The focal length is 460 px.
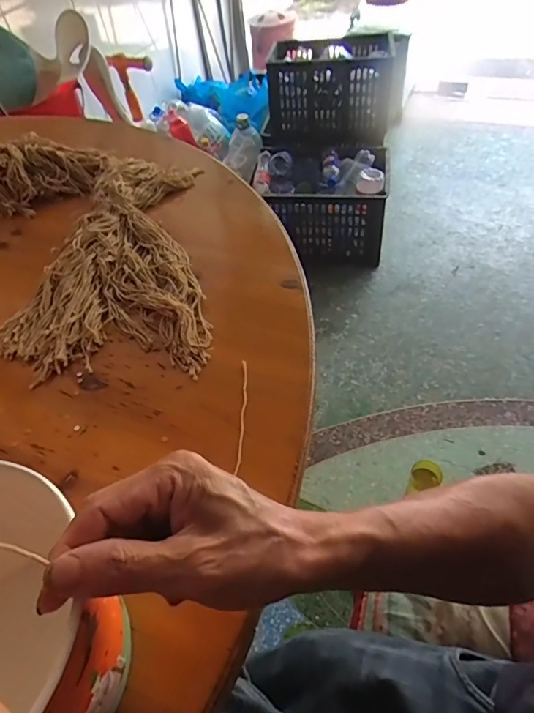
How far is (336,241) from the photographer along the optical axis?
161.8cm

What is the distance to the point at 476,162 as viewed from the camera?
2.051 meters

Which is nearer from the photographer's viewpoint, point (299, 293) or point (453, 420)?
point (299, 293)

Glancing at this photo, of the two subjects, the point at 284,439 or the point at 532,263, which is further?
the point at 532,263

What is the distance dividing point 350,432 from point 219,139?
1434 millimetres

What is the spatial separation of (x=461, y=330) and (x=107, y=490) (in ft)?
4.667

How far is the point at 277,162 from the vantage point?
157.7 centimetres

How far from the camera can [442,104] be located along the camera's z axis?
6.614ft

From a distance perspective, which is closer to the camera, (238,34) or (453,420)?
(453,420)

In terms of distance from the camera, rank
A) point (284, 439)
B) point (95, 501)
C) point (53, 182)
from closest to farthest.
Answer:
point (95, 501)
point (284, 439)
point (53, 182)

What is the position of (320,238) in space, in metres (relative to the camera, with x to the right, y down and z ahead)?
(0.189, -0.421, 1.630)

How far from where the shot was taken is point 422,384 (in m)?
1.345

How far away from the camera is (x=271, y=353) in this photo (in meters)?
0.475

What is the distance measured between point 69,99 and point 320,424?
121.2 centimetres

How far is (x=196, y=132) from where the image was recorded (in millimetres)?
2034

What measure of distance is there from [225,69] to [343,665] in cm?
265.6

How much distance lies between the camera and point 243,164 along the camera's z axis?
166.8cm

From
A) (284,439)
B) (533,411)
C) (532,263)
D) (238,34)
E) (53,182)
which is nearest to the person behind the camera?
(284,439)

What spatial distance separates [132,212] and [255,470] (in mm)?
419

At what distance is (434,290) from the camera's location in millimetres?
1590

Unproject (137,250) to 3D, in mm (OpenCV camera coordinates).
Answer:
(-170, -139, 599)

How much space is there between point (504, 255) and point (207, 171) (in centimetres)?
132.9

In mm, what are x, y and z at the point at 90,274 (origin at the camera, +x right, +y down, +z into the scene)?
(-215, -100, 556)
